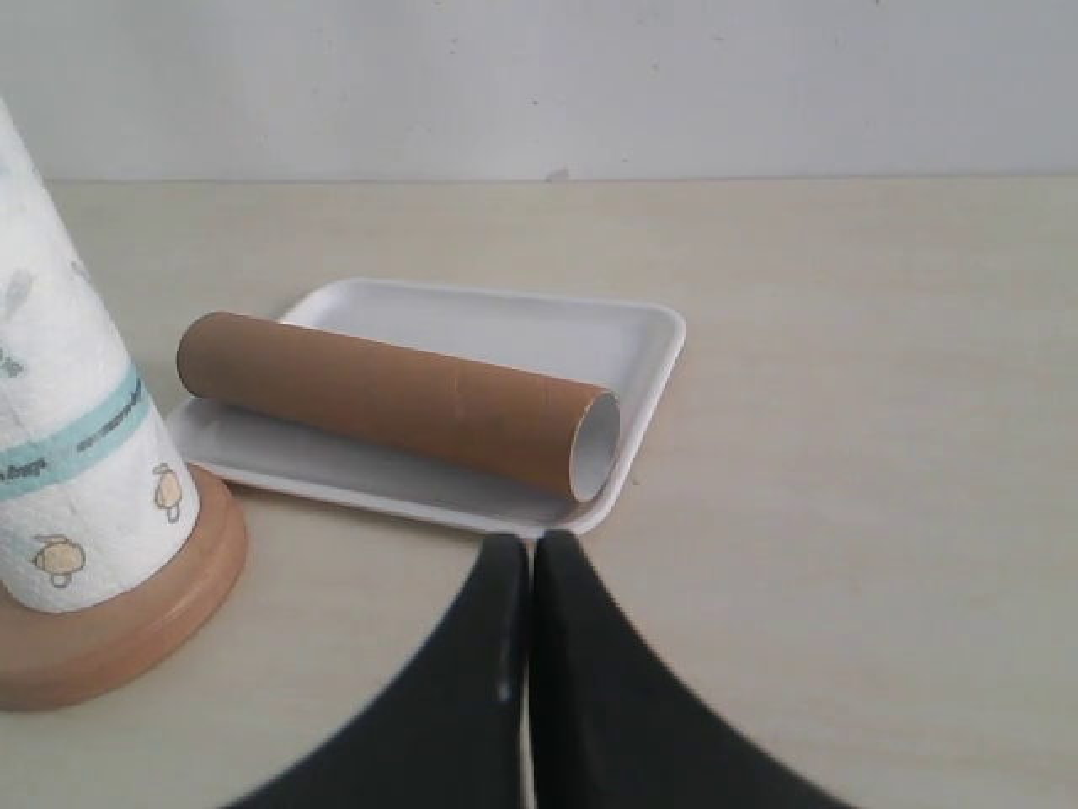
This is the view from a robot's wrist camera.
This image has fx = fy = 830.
**Question:** To keep the paper towel roll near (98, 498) from colliding with the brown cardboard tube, which sideways direction in the image should it not be moved, right or left?
**Answer:** Right

**Question:** To shift a zoomed-in viewing window from the paper towel roll over to the brown cardboard tube, would the window move right or left?
**Answer:** Right

